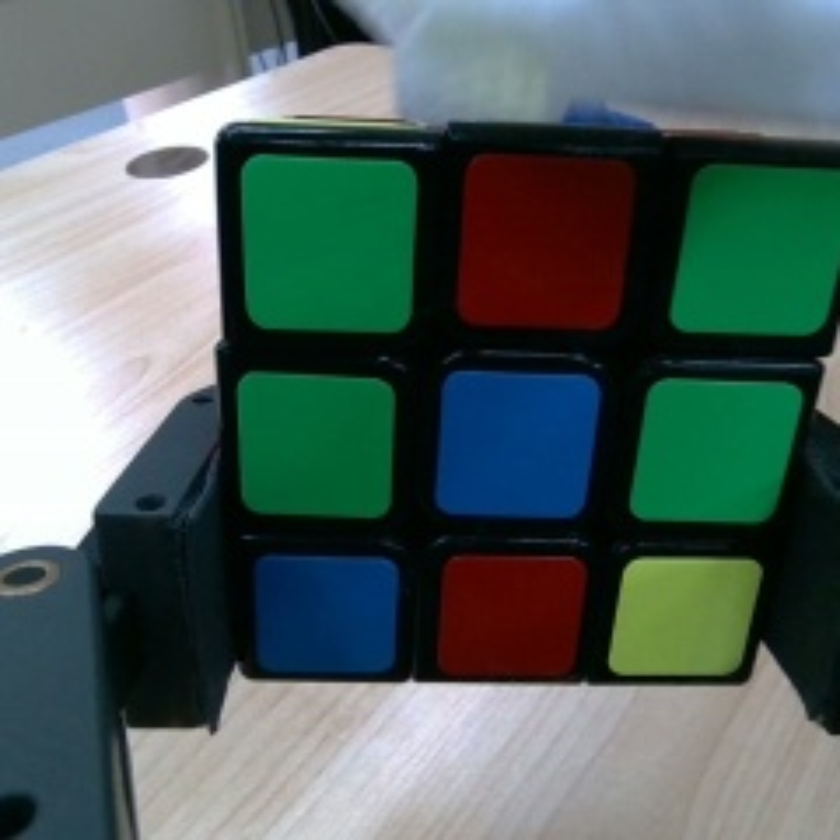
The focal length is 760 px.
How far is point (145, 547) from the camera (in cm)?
7.1
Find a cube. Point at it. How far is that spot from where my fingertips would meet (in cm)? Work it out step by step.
Where the fingertips would meet: pixel (469, 470), depth ≈ 11.4 cm
Cube: pixel (519, 421), depth ≈ 7.9 cm
Forward = object depth − fingertip depth = 7.9 − 11.4 = -3.5 cm
Right of the fingertips ≈ 0.2 cm
Down from the fingertips ≈ -0.7 cm
Straight-line distance = √(forward² + right² + down²) = √((-3.5)² + 0.2² + (-0.7)²) = 3.6 cm
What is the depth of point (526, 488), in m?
0.082
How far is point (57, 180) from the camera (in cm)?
44.1
